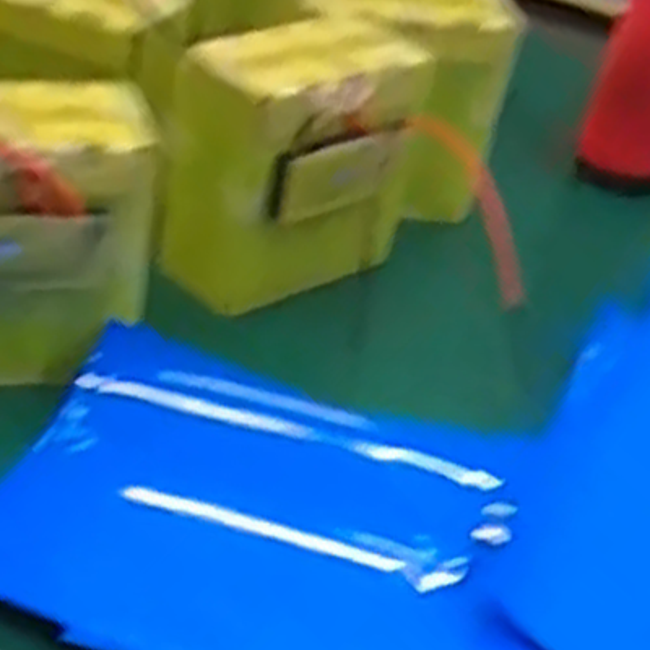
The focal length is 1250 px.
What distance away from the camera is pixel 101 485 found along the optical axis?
0.573 m

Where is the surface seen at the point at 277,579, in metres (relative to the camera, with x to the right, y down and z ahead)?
(-0.021, 0.117, 0.570)

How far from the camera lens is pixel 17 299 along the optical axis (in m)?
0.648

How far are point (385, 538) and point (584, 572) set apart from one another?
0.314 feet

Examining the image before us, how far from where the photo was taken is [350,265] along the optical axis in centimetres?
78.0

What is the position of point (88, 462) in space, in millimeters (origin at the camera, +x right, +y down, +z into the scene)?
(-111, 64, 580)

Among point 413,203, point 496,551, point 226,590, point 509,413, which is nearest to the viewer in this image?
point 226,590

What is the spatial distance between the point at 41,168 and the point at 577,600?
1.077 ft

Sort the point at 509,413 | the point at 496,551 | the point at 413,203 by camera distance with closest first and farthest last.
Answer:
the point at 496,551, the point at 509,413, the point at 413,203

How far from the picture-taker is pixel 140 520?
0.568m

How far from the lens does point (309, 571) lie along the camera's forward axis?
582 millimetres

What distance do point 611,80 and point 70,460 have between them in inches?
22.19

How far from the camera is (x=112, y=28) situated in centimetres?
76.5

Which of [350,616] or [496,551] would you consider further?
[496,551]

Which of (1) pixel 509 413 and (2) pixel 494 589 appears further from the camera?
(1) pixel 509 413

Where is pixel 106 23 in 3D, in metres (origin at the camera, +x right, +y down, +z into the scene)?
(-0.132, -0.182, 0.764)

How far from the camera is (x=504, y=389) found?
75.8cm

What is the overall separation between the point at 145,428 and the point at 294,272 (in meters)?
0.189

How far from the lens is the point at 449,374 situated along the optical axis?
2.485 feet

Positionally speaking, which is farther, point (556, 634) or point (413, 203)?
point (413, 203)

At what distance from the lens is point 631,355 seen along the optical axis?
0.686m

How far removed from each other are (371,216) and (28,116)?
0.220 m

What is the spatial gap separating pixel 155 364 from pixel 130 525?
0.140 meters
